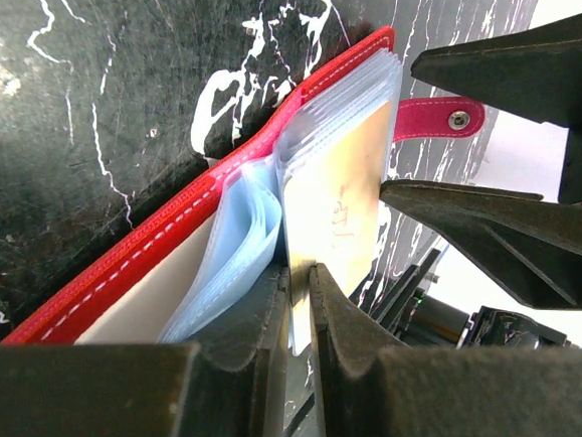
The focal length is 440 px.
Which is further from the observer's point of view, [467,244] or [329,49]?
[467,244]

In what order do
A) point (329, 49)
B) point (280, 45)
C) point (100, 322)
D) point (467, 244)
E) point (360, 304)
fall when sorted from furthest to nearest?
1. point (360, 304)
2. point (467, 244)
3. point (329, 49)
4. point (280, 45)
5. point (100, 322)

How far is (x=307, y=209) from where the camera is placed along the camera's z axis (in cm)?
12.5

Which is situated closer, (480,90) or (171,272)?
(171,272)

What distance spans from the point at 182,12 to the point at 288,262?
72mm

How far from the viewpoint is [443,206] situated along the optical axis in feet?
0.492

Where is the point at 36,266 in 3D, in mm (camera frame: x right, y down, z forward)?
(-45, 9, 79)

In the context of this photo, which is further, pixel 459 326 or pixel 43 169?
pixel 459 326

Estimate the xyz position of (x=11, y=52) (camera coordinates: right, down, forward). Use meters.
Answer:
(-0.040, -0.024, 0.063)

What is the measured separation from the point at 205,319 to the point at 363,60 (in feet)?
0.332

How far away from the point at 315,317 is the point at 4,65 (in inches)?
2.79

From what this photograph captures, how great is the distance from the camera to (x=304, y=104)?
130 millimetres

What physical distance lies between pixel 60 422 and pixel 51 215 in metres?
0.055

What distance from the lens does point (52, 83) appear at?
69 mm

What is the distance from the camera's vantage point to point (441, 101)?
0.182 meters

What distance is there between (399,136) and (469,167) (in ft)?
1.189

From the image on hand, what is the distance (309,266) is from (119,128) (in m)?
0.075

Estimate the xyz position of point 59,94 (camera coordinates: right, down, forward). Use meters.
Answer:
(-0.037, -0.020, 0.071)

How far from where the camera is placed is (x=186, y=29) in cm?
8.7

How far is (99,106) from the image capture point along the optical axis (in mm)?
77

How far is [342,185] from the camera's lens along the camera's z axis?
0.449 ft

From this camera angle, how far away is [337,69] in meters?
0.139

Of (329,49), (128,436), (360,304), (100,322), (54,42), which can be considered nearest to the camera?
(128,436)
